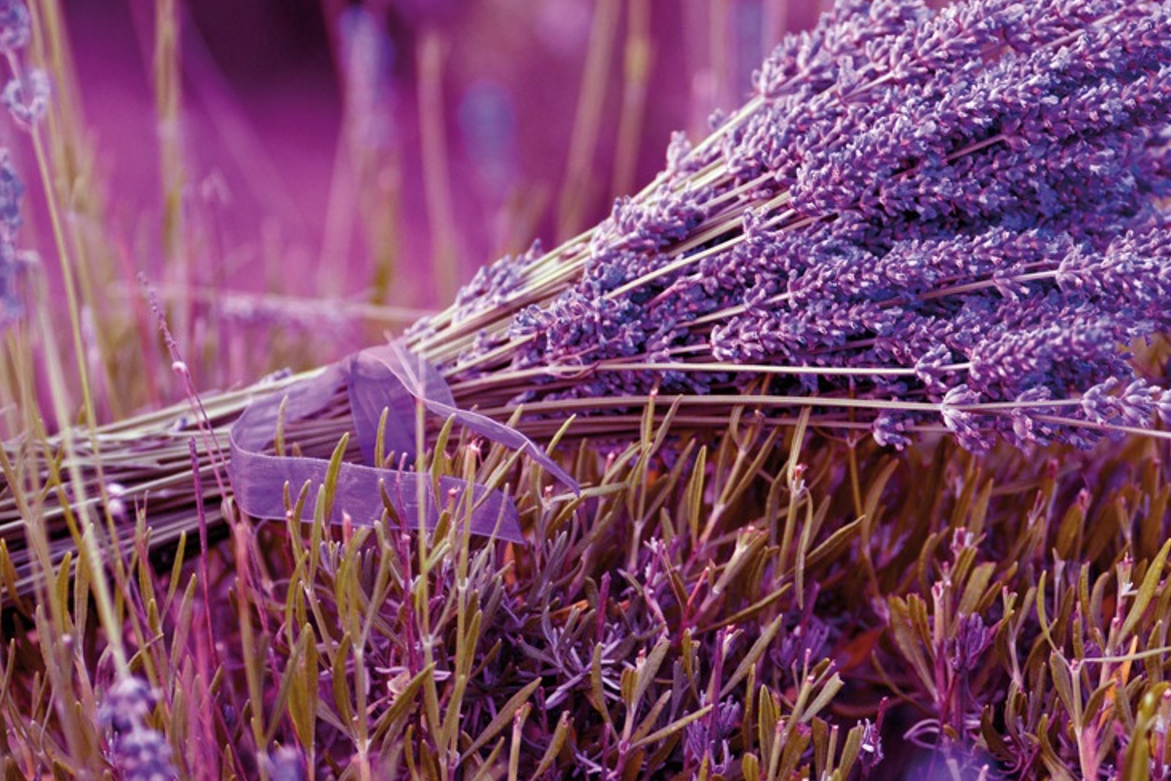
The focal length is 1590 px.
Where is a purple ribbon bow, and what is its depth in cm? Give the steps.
Pixel: (387, 421)
Edge pixels: (229, 437), (579, 487)
Size in pixels = √((579 − 229)² + (487 − 437)²) = 354 px
Real size ≈ 9.0 cm
Depth = focal length × real size / size in pixels = 1590 × 9.0 / 354 = 40.4 cm
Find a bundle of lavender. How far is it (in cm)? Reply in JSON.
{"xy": [832, 276], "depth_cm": 39.2}
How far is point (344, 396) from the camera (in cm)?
44.3
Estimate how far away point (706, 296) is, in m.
0.418
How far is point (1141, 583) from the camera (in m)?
0.386
